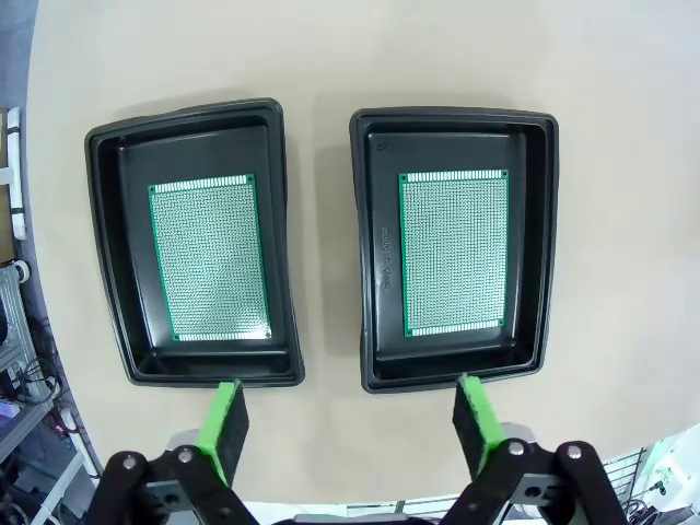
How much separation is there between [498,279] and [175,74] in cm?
27.7

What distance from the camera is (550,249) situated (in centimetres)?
24.3

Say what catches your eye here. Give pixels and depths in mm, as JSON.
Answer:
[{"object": "green perforated board", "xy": [208, 259], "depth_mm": 267}]

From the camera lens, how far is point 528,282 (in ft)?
0.875

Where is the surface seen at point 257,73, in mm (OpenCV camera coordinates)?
(-61, -129, 236)

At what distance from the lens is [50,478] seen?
1.439 m

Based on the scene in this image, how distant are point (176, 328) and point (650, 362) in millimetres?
448

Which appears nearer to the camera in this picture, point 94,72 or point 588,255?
point 94,72

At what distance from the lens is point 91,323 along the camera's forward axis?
280 mm

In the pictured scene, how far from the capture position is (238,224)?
26.0cm

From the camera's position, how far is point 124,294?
0.252m

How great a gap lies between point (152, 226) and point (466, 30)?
0.263 metres

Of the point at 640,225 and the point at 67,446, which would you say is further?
the point at 67,446

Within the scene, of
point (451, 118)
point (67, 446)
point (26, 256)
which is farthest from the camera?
point (67, 446)

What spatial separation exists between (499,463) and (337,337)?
208mm

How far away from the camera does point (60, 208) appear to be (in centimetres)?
25.3

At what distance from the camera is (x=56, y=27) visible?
21.0 centimetres

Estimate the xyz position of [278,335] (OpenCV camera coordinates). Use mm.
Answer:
(-52, 50, 283)
